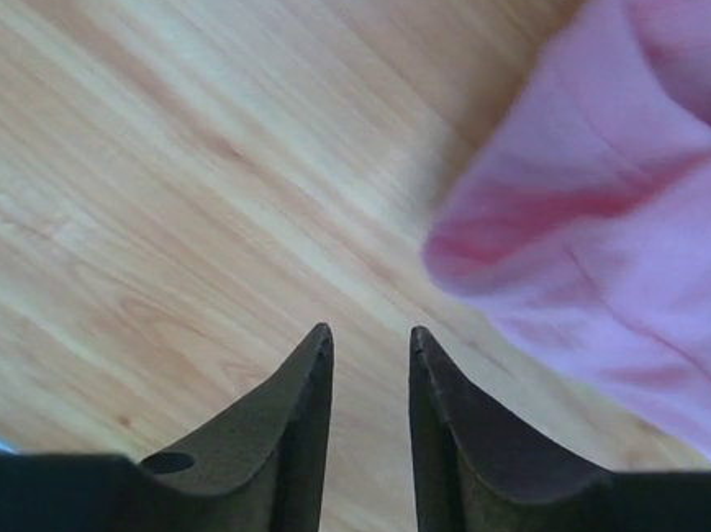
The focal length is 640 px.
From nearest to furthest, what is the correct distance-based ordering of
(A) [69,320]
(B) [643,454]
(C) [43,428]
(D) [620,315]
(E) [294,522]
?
1. (E) [294,522]
2. (D) [620,315]
3. (B) [643,454]
4. (A) [69,320]
5. (C) [43,428]

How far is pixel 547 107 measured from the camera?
0.432 feet

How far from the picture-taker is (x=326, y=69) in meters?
0.145

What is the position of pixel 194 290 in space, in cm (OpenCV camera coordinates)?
(-5.3, 0.8, 21.1)

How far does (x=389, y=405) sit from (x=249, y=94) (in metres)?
0.123

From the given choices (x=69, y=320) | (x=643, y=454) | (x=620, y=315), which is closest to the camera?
(x=620, y=315)

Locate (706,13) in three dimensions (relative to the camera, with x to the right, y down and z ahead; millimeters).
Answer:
(65, -47, 114)

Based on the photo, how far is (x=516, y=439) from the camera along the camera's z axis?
0.086 meters

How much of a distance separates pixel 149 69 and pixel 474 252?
0.300 feet

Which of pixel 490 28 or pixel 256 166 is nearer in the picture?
pixel 490 28

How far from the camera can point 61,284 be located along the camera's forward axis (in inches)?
8.92

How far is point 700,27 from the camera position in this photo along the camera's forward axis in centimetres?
11.6

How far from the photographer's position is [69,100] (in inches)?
6.67

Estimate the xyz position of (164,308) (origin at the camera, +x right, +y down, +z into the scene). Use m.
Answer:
(-0.065, 0.015, 0.221)

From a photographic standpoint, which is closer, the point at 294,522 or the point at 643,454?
the point at 294,522

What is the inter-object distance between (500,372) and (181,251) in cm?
10.7

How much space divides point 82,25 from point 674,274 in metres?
0.150

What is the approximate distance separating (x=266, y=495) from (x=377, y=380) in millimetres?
159

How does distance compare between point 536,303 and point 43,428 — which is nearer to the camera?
point 536,303

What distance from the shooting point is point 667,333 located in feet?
0.504

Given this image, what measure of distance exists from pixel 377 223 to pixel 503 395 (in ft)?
0.255

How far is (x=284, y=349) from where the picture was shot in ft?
0.723

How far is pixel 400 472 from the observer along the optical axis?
258 mm
